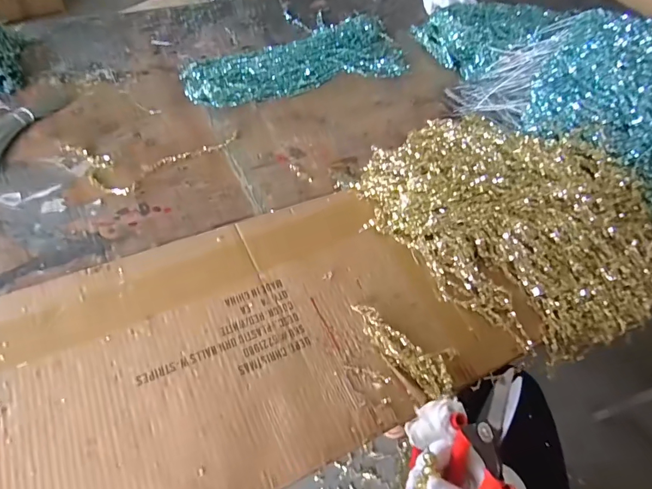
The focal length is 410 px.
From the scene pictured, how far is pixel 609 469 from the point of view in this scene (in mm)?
899

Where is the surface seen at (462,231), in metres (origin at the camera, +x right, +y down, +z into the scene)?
(0.170, -0.016, 0.513)

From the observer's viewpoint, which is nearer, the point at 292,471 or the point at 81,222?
the point at 292,471

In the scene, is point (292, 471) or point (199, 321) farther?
point (199, 321)

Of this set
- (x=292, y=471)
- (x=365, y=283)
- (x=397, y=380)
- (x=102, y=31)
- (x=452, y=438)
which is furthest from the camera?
(x=102, y=31)

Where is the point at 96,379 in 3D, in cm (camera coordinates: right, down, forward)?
(-22.2, 13.1, 40.0)

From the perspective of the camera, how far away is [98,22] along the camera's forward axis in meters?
0.78

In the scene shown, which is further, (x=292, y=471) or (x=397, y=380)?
(x=397, y=380)

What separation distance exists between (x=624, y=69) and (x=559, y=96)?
74mm

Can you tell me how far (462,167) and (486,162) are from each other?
37mm

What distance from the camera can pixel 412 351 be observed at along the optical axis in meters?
0.43

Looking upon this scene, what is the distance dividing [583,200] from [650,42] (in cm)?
21.7

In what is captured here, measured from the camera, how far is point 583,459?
928 mm

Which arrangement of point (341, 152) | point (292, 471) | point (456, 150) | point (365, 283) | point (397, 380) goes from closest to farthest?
point (292, 471) < point (397, 380) < point (365, 283) < point (456, 150) < point (341, 152)

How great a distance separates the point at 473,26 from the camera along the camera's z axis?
79.2 centimetres

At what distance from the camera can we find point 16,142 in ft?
1.90

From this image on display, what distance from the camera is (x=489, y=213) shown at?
502mm

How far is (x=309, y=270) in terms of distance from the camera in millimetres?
493

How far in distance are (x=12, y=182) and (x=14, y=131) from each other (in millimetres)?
98

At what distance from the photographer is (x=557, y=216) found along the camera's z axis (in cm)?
49.8

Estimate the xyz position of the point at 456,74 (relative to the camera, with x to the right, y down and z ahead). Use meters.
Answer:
(0.248, -0.323, 0.783)

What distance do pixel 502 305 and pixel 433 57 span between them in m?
0.54

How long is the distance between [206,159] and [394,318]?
1.141 feet
